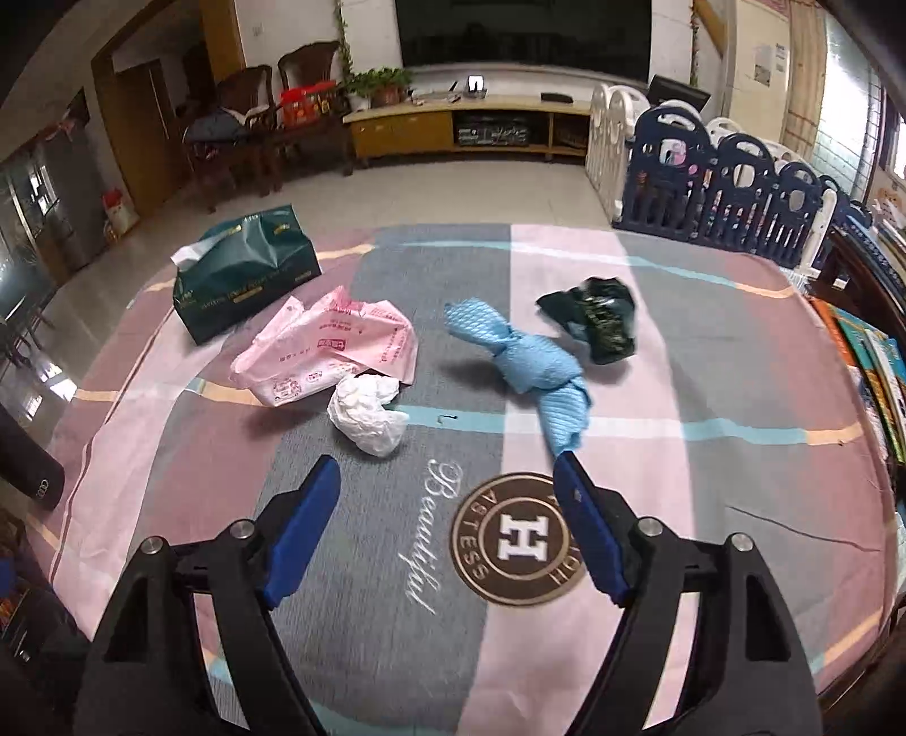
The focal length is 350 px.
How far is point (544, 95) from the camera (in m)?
1.653
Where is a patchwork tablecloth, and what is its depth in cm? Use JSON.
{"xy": [651, 317], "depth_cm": 27.5}
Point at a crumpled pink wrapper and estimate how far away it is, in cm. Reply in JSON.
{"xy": [333, 351], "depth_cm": 23.9}
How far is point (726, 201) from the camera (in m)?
1.006
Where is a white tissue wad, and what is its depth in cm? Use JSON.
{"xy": [367, 416], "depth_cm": 20.1}
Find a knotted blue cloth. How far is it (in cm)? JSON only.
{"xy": [532, 368], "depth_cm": 21.8}
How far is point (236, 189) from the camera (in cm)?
219.3
